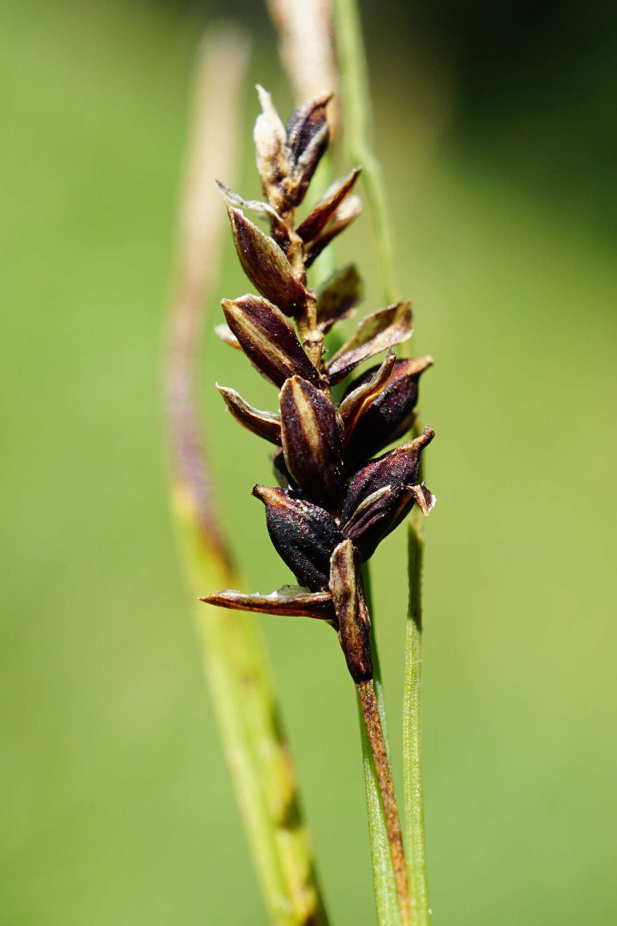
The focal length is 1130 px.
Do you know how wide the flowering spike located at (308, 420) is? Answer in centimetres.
About 0.6 cm.
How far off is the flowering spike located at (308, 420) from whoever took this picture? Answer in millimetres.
Roughly 29 mm.
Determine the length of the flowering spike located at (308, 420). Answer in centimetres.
It comes to about 1.7 cm.
